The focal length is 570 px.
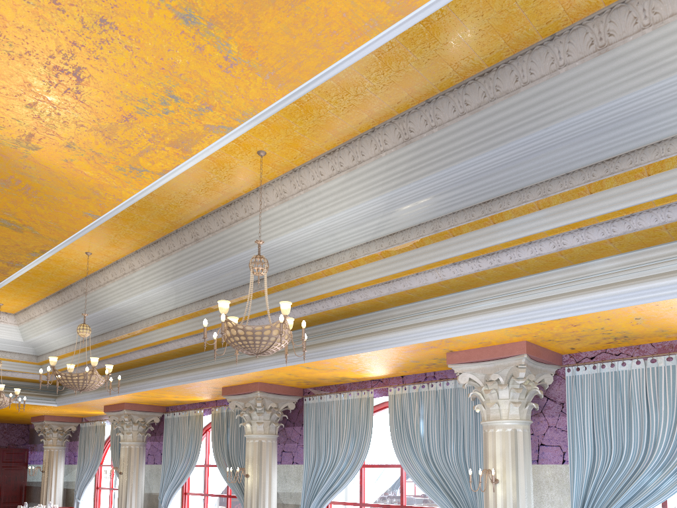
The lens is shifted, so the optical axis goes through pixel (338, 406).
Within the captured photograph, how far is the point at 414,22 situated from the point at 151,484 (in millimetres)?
12377

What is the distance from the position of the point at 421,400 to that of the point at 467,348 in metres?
1.77

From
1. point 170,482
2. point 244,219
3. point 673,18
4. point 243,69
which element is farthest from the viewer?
point 170,482

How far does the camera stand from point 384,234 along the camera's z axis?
6067 mm

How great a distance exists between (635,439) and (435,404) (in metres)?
2.73

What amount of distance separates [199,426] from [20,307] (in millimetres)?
4247

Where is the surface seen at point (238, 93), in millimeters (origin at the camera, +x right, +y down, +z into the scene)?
(-392, -1224, 2217)

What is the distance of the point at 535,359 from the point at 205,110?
17.5ft

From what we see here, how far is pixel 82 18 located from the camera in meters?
1.85

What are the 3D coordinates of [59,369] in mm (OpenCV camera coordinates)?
(-6086, -805, 12365)

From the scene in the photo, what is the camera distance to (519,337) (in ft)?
20.6

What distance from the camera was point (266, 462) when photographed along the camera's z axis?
9988 millimetres

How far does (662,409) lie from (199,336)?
257 inches

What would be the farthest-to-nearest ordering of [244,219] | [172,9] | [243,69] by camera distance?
1. [244,219]
2. [243,69]
3. [172,9]

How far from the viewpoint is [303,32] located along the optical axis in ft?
6.25

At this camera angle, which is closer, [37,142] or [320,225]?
[37,142]

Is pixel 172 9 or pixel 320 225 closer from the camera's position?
pixel 172 9

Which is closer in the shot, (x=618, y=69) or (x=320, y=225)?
(x=618, y=69)

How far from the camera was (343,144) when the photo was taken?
5517 millimetres

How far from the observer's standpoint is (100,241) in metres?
7.95

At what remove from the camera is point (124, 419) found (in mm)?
13232

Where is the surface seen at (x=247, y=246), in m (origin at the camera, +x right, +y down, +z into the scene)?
(-1.11, -1.96, 6.94)

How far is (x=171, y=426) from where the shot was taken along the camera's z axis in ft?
43.3
